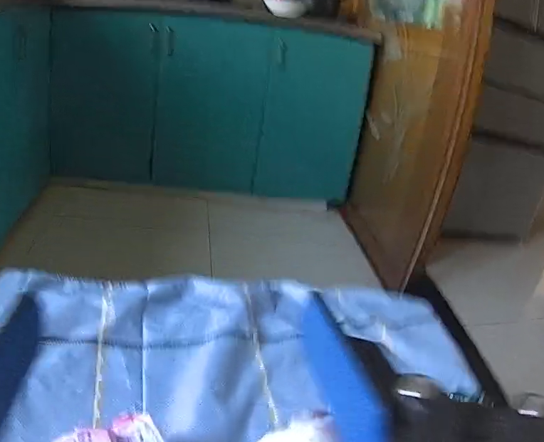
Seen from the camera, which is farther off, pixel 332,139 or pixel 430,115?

Pixel 332,139

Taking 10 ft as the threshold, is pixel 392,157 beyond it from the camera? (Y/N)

N

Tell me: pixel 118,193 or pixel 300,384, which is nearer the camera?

Pixel 300,384

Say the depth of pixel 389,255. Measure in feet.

5.0 ft

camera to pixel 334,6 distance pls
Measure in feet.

5.5 ft

